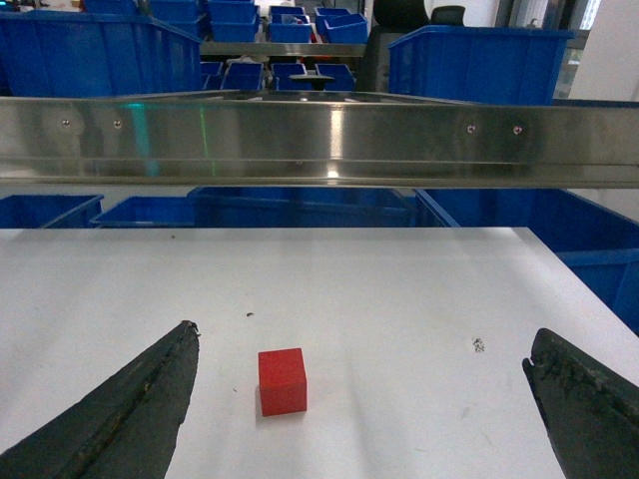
* **the magnetic block physical width (mm):** 34
* **lens-to-magnetic block distance (mm):** 292
